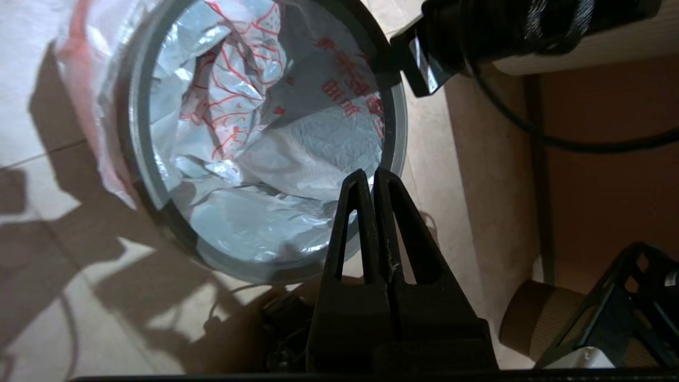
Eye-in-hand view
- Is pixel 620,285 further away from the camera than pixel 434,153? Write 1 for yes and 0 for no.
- 0
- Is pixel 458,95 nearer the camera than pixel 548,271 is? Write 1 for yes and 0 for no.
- 1
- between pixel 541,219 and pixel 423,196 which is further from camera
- Measured from the camera, the farther of pixel 541,219 and pixel 423,196 is pixel 541,219.
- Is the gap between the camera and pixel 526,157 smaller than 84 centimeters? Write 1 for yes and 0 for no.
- 0
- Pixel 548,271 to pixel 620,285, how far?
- The direct distance between pixel 548,271 and pixel 620,285 works out to 92.2 centimeters.
